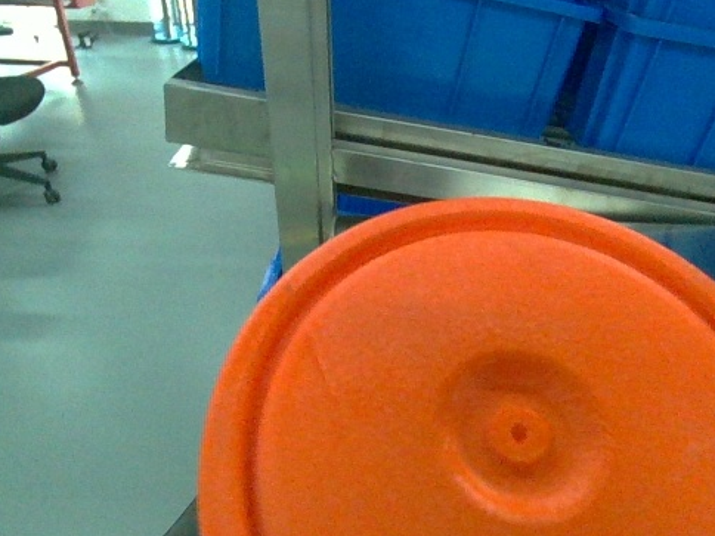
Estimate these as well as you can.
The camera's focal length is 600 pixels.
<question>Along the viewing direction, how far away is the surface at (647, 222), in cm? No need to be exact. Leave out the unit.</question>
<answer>67</answer>
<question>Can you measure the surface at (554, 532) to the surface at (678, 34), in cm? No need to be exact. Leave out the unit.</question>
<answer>71</answer>
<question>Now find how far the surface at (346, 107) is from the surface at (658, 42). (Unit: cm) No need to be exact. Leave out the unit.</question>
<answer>36</answer>
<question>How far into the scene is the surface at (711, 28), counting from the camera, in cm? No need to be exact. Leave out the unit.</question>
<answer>63</answer>
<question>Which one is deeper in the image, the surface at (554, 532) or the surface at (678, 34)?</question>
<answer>surface at (678, 34)</answer>
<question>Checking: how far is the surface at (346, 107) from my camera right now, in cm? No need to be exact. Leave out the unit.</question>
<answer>71</answer>
